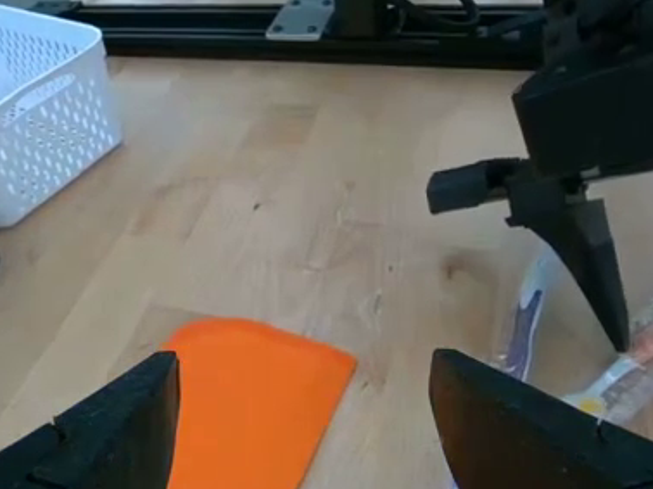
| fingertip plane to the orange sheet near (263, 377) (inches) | 5.9 |
